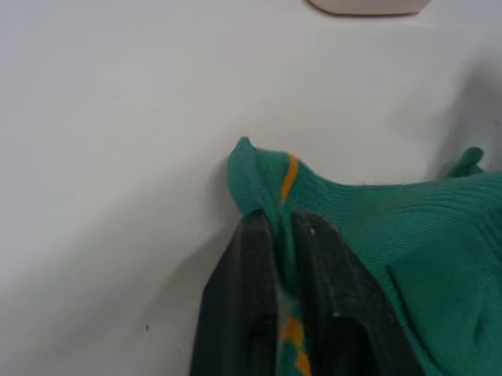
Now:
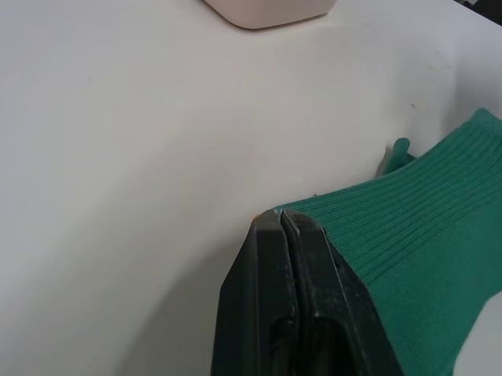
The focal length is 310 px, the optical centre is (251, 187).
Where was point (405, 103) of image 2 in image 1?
[487, 117]
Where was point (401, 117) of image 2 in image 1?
[479, 131]
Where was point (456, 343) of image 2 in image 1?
out of view
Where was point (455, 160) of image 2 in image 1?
out of view
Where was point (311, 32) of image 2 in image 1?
[396, 27]
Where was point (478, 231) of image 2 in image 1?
out of view
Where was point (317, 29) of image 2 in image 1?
[404, 26]
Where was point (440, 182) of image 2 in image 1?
out of view
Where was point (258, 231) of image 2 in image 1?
on the gripper
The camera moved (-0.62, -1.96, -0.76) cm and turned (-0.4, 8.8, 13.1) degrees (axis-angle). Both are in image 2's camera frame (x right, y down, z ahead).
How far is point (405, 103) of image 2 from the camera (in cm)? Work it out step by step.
Match in image 1: (487, 117)
Lens distortion: small
With the camera's turn undone = (487, 117) rotated by (0.4, -8.8, -13.1) degrees = (400, 79)
Parallax in y = 79 - 103 = -24 px
Pixels from centre = 79 - 187 = -108 px
Depth = (focal length · move down - pixels from centre · move ahead) / parallax = (310 · (-1.96) - (-108) · (-0.76)) / (-24) = (-607.6 - 82.08) / (-24) = -689.68 / (-24) = 28.7 cm
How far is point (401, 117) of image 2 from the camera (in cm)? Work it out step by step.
Match in image 1: (479, 131)
Lens distortion: small
With the camera's turn undone = (479, 131) rotated by (0.4, -8.8, -13.1) degrees = (397, 93)
Parallax in y = 93 - 117 = -24 px
Pixels from centre = 93 - 187 = -94 px
Depth = (focal length · move down - pixels from centre · move ahead) / parallax = (310 · (-1.96) - (-94) · (-0.76)) / (-24) = (-607.6 - 71.44) / (-24) = -679.04 / (-24) = 28.3 cm
